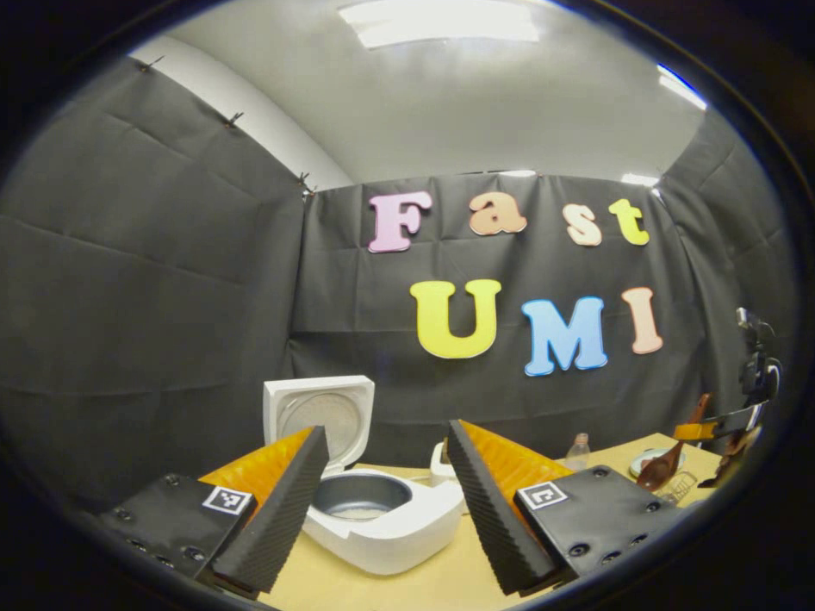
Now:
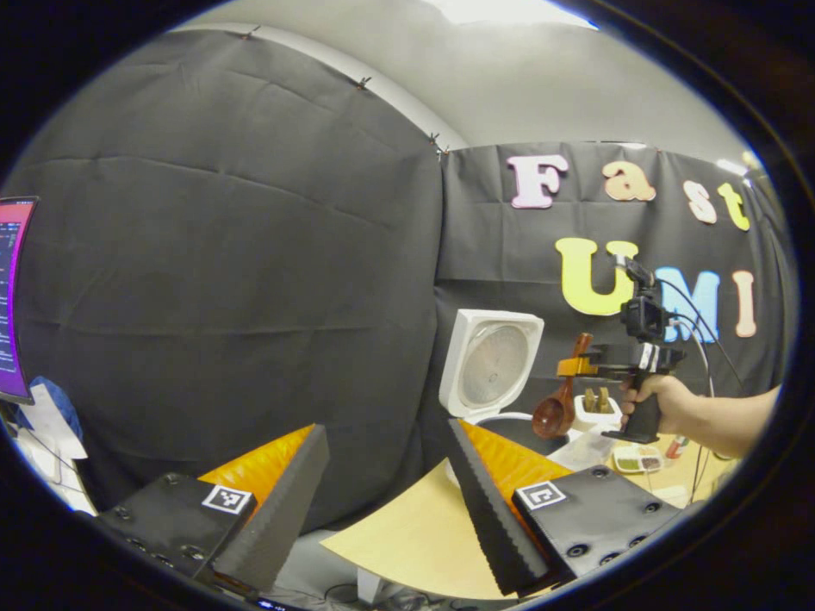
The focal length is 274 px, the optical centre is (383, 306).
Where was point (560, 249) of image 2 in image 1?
[415, 294]
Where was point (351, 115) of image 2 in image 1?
[208, 159]
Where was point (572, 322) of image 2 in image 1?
[432, 368]
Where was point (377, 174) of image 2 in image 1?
[225, 224]
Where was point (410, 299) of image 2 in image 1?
[261, 354]
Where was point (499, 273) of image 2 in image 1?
[352, 322]
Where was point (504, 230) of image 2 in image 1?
[358, 277]
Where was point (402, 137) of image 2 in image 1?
[263, 180]
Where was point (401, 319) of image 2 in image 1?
[252, 376]
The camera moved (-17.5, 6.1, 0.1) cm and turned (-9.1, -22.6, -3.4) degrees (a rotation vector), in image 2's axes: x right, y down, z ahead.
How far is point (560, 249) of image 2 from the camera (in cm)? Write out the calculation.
Same point in image 1: (415, 294)
Lens distortion: too large to triangulate
Depth ≈ 92.9 cm
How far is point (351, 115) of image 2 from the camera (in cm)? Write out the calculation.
Same point in image 1: (208, 159)
Lens distortion: too large to triangulate
Depth ≈ 79.7 cm
